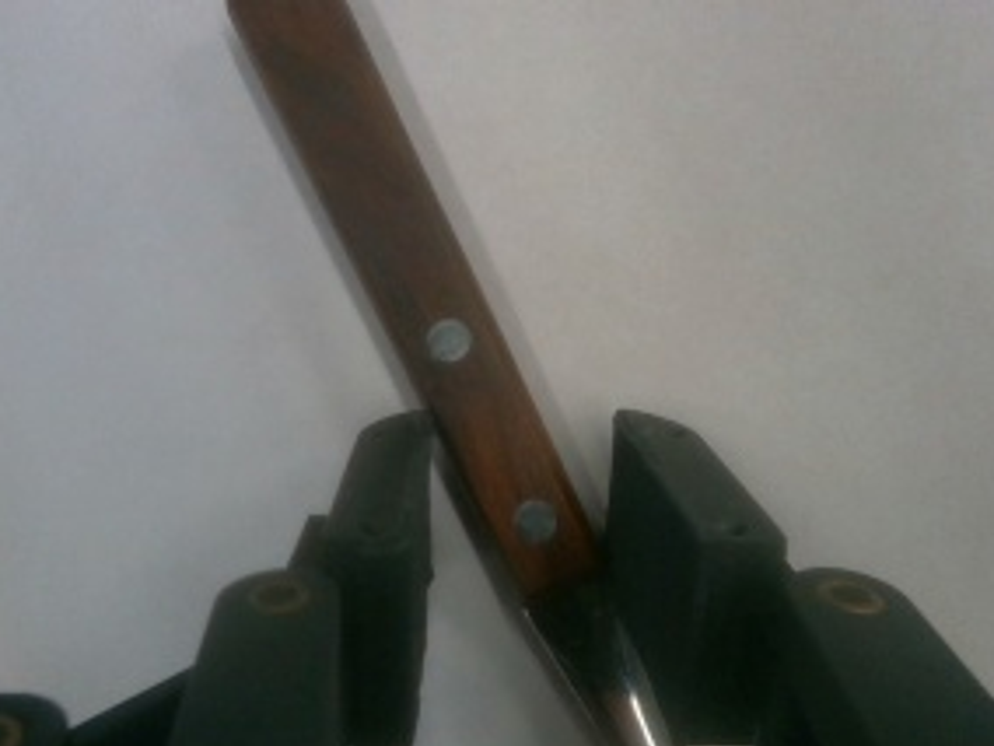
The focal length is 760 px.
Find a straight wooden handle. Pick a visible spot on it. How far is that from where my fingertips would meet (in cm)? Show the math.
Where the fingertips would meet: at (514, 465), depth ≈ 11.2 cm
Straight wooden handle: at (302, 40), depth ≈ 10.7 cm
Ahead = object depth − fingertip depth = 10.7 − 11.2 = -0.5 cm
Right of the fingertips ≈ -3.0 cm
Down from the fingertips ≈ -6.0 cm
Straight-line distance = √(ahead² + right² + down²) = √((-0.5)² + (-3.0)² + (-6.0)²) = 6.7 cm
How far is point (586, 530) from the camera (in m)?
0.098
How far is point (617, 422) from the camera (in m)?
0.105
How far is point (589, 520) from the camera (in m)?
0.108
